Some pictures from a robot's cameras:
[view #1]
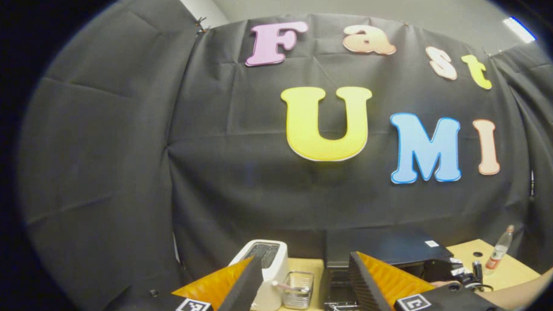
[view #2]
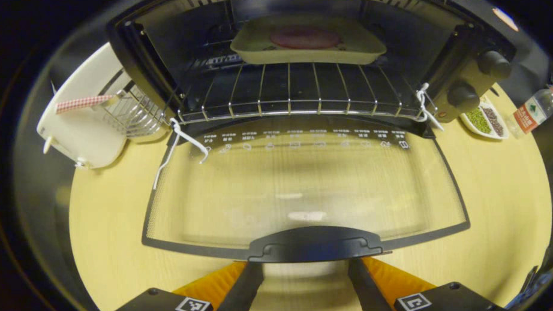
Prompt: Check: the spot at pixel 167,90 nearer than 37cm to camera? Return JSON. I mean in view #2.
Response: {"estimate": true}

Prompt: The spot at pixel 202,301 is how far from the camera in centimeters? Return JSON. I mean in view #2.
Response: {"estimate_cm": 6.3}

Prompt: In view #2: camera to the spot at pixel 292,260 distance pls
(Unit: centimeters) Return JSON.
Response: {"estimate_cm": 10.3}

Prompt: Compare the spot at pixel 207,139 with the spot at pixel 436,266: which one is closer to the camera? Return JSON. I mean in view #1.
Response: {"estimate": "spot at pixel 436,266"}

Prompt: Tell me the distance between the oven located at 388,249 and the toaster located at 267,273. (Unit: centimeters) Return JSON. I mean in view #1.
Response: {"estimate_cm": 31.3}

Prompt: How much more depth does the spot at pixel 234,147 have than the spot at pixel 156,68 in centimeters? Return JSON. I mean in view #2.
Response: {"estimate_cm": 7.0}

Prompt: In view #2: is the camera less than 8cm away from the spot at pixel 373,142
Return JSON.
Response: {"estimate": false}

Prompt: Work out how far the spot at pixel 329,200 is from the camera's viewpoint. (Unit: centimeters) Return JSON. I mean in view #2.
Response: {"estimate_cm": 16.1}

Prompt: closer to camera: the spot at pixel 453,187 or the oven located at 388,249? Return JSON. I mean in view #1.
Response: {"estimate": "oven located at 388,249"}

